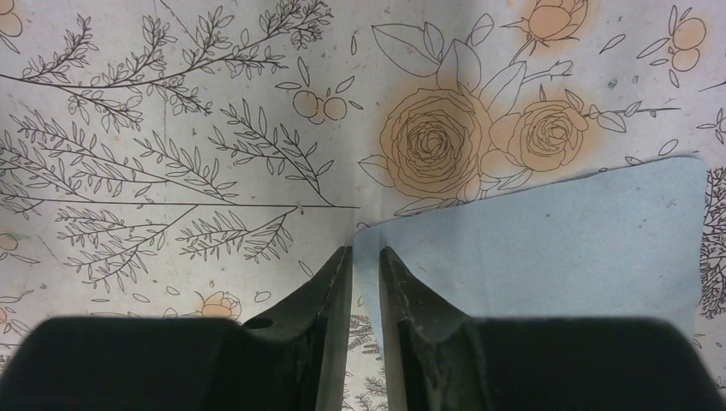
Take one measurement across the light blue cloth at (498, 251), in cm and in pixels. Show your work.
Physical size ~ 14.0 cm
Opposite edges: (354, 255), (699, 246)
Apparent size = sqrt((699 - 354)**2 + (255 - 246)**2) = 345 px
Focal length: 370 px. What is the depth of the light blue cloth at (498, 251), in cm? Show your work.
Distance from the camera = focal length * physical size / apparent size = 370 * 14.0 / 345 = 15.0 cm
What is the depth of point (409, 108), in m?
0.131
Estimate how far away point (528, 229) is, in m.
0.147
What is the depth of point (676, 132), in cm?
13.2
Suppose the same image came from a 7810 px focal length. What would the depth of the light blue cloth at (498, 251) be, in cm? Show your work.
Distance from the camera = focal length * physical size / apparent size = 7810 * 14.0 / 345 = 316.9 cm
